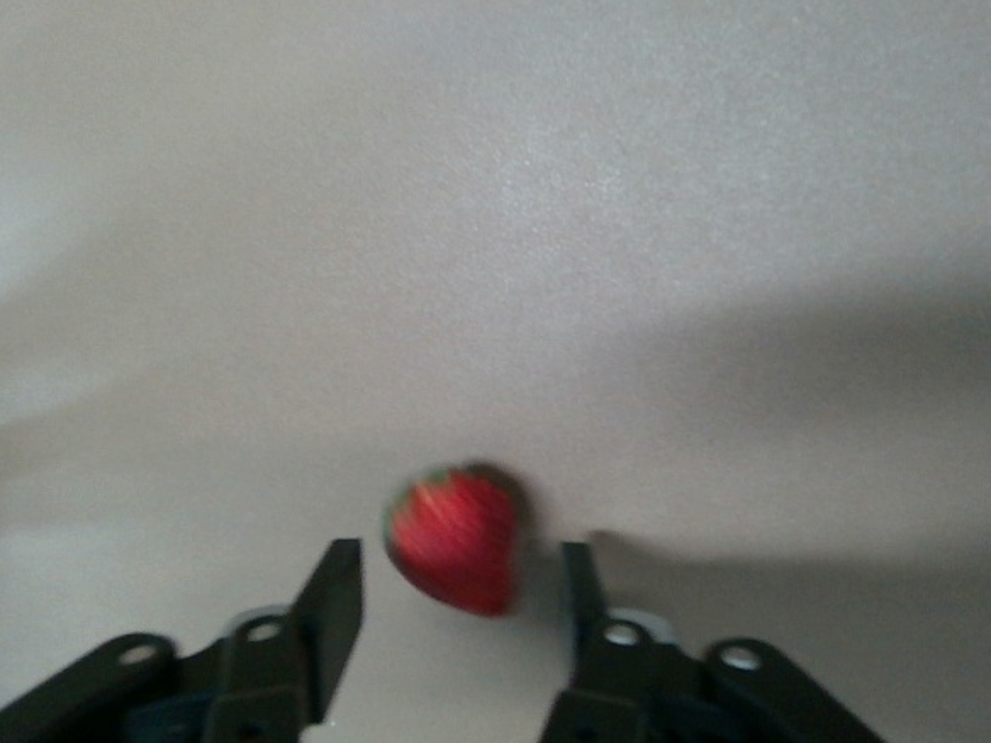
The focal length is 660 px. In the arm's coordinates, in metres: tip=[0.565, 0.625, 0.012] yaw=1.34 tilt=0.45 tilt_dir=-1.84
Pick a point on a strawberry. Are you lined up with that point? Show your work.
Strawberry: pixel (452, 523)
Where the gripper would land: (463, 577)
Error right in the image ~ 0.004 m
Error up in the image ~ 0.018 m
Image right, in the arm's axes = (cos(yaw), sin(yaw)) = (cos(1.34), sin(1.34)) = (0.229, 0.973)
Image up, in the arm's axes = (-sin(yaw), cos(yaw)) = (-0.973, 0.229)
Move = error right * image right + error up * image up = 0.004 * (0.229, 0.973) + 0.018 * (-0.973, 0.229) = (-0.017, 0.008) m
Goal = tip + move = (0.565, 0.625) + (-0.017, 0.008) = (0.548, 0.633) m
Distance to move = sqrt((-0.017)**2 + 0.008**2) = 0.019 m
Lined up (within 0.02 m)? 0.019 < 0.02, so yes
